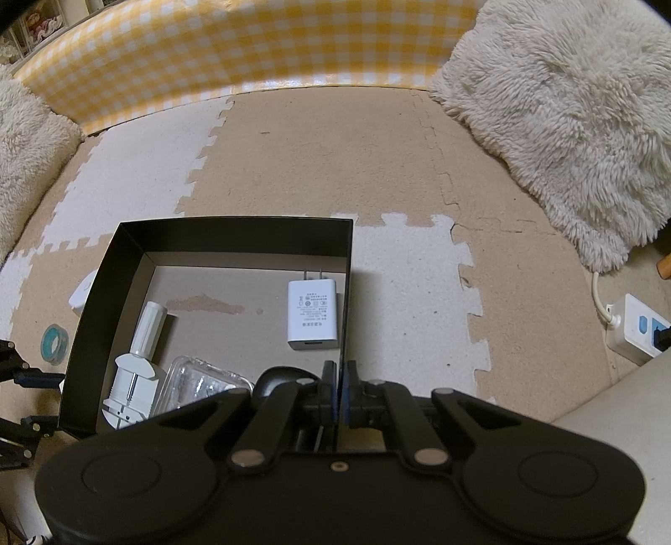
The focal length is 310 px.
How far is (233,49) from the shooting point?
0.341 meters

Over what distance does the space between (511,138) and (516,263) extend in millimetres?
147

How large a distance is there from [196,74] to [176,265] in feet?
1.174

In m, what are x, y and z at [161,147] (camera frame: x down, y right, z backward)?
(-0.209, -0.265, -0.368)

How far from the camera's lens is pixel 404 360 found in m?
0.227

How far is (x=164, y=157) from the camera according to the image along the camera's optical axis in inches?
14.00

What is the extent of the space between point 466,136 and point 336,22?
0.789 ft

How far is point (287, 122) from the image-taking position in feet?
1.214

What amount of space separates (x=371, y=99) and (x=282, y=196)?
0.749 ft

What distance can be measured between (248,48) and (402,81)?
0.797 ft

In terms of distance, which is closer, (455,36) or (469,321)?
(469,321)

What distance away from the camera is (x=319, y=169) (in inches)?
12.67

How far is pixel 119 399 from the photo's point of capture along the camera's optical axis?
0.632ft

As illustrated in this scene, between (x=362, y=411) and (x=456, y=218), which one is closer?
(x=362, y=411)

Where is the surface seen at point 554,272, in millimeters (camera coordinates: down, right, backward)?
(-18, 211, -258)

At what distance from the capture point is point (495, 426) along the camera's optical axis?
0.069m

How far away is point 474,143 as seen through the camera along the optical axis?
0.346m

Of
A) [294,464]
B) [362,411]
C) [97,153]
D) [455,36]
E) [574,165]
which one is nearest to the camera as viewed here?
[294,464]

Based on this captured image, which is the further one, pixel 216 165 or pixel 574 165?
pixel 216 165

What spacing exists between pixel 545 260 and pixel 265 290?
10.61 inches

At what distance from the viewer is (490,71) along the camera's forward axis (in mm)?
266

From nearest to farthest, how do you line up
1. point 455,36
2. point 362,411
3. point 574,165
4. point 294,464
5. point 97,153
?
point 294,464 < point 362,411 < point 574,165 < point 455,36 < point 97,153

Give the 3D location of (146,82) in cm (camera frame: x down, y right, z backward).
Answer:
(-35.7, -33.7, -36.6)
